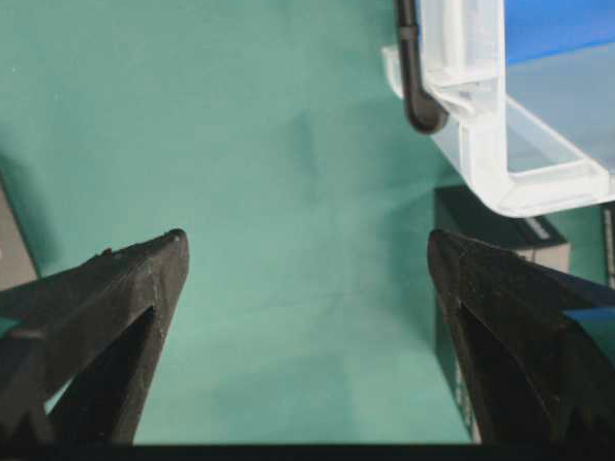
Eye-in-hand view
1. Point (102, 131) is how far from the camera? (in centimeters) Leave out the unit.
38.5
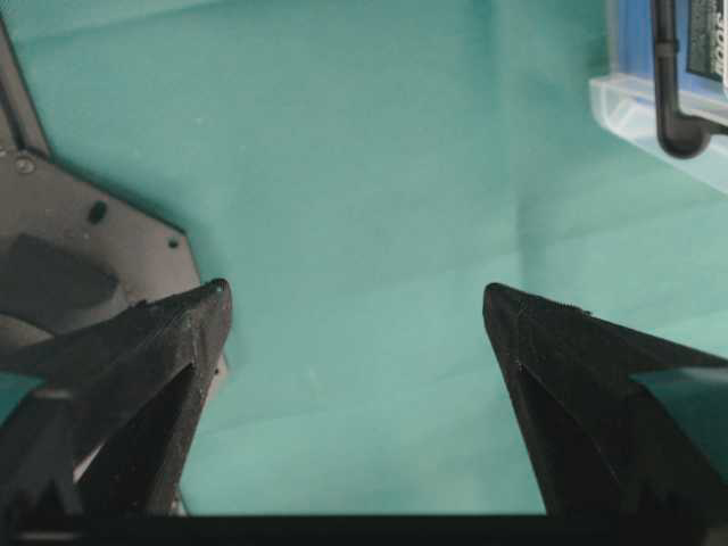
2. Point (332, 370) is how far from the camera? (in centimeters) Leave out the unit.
44.2
